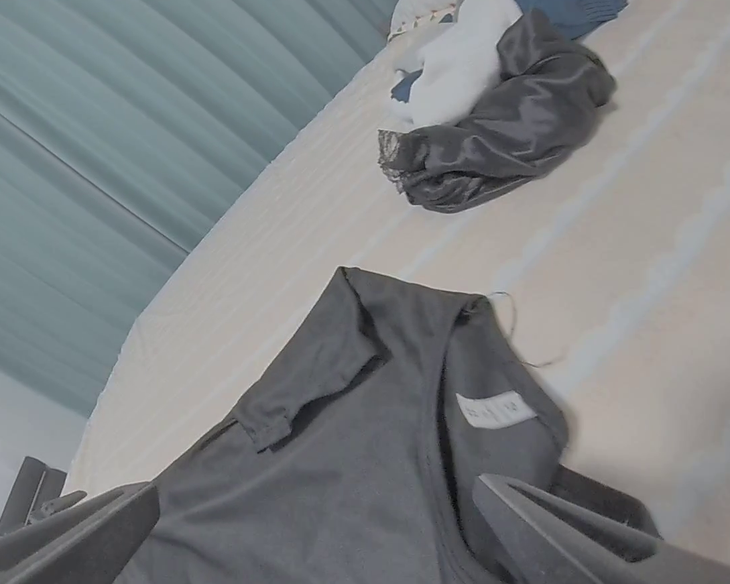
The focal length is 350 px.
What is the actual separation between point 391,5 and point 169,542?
6.043 feet

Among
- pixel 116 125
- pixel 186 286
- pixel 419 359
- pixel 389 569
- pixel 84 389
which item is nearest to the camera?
pixel 389 569

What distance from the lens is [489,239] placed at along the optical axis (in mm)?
253

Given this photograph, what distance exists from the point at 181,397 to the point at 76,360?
6.252 feet

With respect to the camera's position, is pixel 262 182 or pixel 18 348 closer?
pixel 262 182

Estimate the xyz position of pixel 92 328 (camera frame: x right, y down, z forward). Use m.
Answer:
(-1.535, 0.196, 1.590)

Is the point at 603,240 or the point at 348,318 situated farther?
the point at 348,318

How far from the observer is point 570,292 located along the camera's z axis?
18.6cm

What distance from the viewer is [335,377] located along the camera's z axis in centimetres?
26.3

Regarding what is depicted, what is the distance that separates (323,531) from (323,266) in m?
0.281

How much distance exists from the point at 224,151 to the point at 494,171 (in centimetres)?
140.8

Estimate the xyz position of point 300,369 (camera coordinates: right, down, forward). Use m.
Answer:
(-0.054, 0.066, 0.286)

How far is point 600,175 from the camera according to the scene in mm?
215

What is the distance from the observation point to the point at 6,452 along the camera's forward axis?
4.231ft

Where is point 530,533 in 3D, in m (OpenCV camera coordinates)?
(0.039, 0.052, 0.065)

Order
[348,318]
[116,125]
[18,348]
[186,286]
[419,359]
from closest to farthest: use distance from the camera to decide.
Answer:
[419,359], [348,318], [186,286], [116,125], [18,348]

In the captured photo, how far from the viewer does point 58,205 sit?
1237 mm

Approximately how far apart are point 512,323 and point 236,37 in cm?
153.8

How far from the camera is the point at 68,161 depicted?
3.816 ft

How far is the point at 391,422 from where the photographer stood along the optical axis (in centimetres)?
20.6

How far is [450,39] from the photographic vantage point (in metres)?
0.304

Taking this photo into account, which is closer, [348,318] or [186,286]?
[348,318]

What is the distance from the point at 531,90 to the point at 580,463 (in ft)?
0.830
